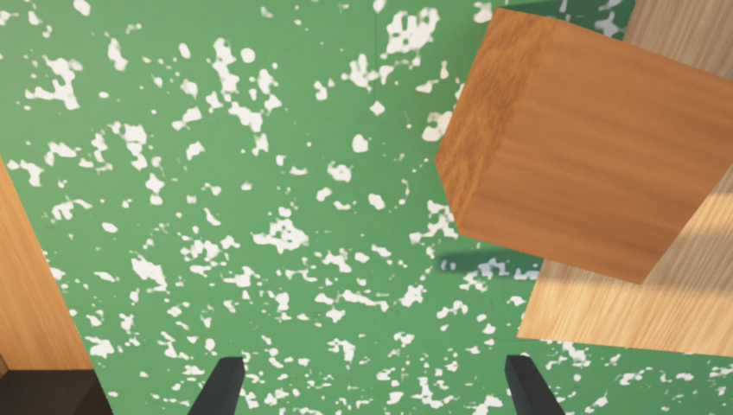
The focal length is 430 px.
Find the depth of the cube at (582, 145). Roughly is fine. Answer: 0.09m
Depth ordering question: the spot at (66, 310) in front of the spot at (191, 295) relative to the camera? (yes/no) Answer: no
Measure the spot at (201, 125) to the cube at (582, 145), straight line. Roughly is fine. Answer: 0.11m
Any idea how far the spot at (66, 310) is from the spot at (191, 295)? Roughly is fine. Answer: 1.01m
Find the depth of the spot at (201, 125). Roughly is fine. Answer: 0.14m
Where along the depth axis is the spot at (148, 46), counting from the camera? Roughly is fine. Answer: 0.13m
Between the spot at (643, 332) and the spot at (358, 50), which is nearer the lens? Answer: the spot at (358, 50)
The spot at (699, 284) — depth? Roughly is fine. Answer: 0.17m
